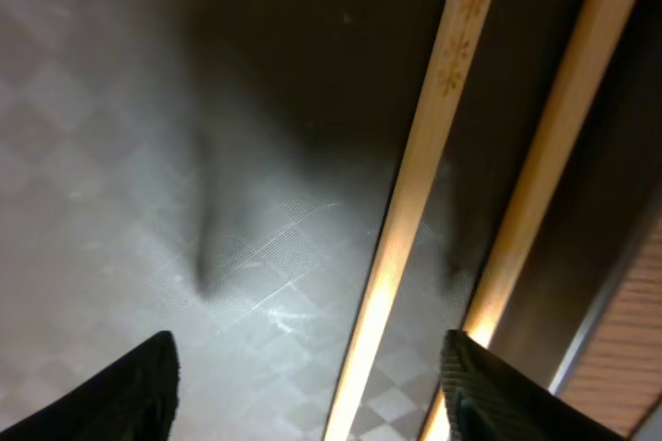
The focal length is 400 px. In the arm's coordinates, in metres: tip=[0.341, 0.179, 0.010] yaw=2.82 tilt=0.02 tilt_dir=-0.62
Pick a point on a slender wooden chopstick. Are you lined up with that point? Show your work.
Slender wooden chopstick: at (592, 42)
Spot straight below the gripper: (302, 312)
Offset right in the image ≈ 0.057 m
Offset up in the image ≈ 0.071 m
Image right, in the arm's axes = (cos(yaw), sin(yaw)) = (cos(2.82), sin(2.82)) = (-0.949, 0.316)
Image up, in the arm's axes = (-sin(yaw), cos(yaw)) = (-0.316, -0.949)
Move = offset right × image right + offset up × image up = 0.057 × (-0.949, 0.316) + 0.071 × (-0.316, -0.949) = (-0.077, -0.049) m
New position = tip + move = (0.341, 0.179) + (-0.077, -0.049) = (0.264, 0.130) m
Length of the move = √((-0.077)² + (-0.049)²) = 0.091 m
Lined up (within 0.02 m)? 0.091 ≥ 0.02, so no
